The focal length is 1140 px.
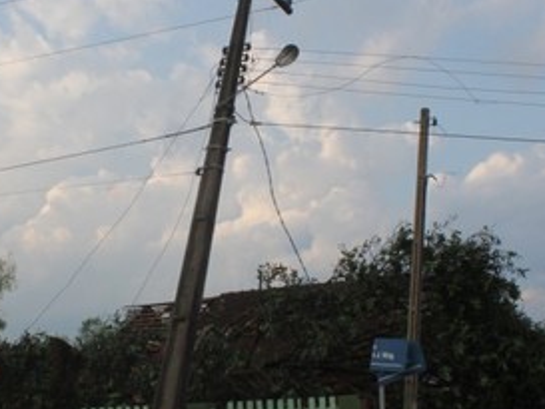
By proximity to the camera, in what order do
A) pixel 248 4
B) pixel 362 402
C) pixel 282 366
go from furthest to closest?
pixel 282 366, pixel 248 4, pixel 362 402

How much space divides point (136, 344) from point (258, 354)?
2.81m

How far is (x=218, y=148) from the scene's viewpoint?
15028 millimetres

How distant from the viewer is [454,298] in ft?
66.8

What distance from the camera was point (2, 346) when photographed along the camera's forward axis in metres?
21.7

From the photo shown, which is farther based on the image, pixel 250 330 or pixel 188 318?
pixel 250 330

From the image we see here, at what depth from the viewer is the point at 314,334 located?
1941cm

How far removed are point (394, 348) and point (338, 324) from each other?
593cm

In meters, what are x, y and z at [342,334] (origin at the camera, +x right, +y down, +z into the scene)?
(1.18, 2.22, 19.55)

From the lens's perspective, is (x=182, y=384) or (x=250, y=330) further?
(x=250, y=330)

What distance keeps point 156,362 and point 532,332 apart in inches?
261

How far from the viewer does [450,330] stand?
19821mm

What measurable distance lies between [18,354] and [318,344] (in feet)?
17.8

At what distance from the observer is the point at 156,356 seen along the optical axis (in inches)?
805

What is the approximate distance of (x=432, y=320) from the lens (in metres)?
20.0

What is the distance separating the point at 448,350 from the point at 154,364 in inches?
200

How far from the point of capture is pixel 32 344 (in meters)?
20.9

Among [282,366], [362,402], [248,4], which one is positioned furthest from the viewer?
[282,366]

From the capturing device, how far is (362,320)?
790 inches

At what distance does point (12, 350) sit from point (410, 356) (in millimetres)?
9566

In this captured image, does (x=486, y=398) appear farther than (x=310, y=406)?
Yes

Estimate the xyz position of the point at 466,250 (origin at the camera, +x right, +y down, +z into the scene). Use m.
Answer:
(3.41, 0.83, 20.54)

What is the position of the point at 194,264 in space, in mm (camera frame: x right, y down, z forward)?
(-993, 766, 14496)
